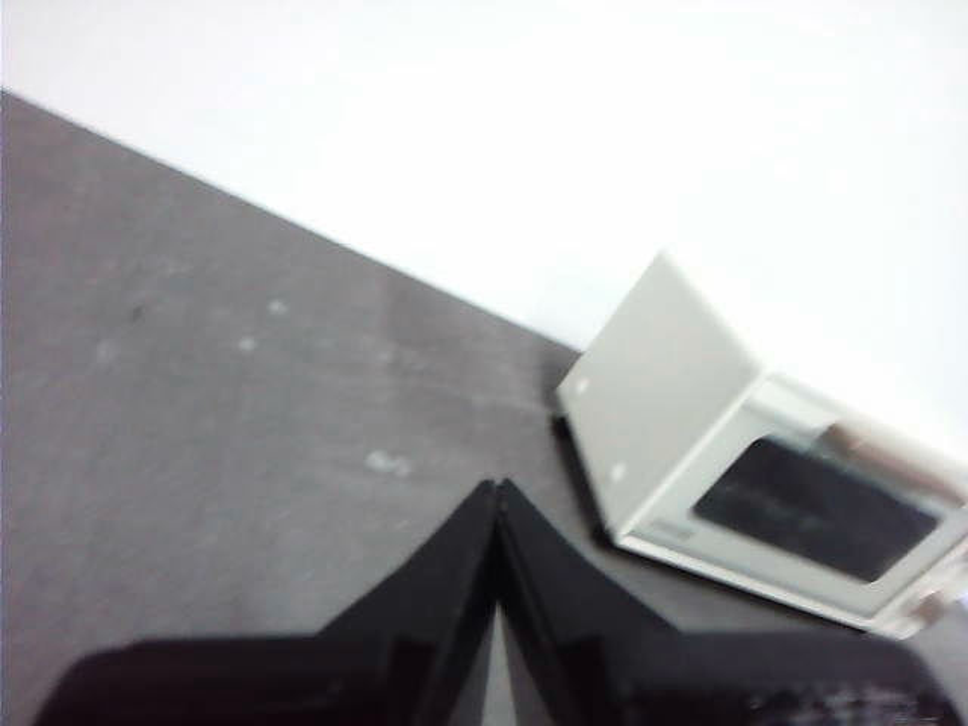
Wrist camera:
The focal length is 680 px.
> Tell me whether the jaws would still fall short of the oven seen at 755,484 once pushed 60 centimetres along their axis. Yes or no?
no
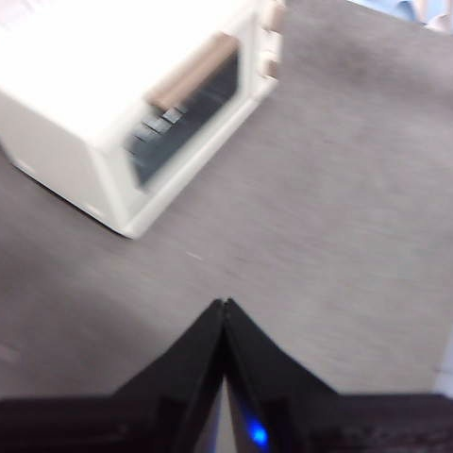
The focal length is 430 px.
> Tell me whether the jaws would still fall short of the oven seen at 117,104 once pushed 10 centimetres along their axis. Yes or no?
yes
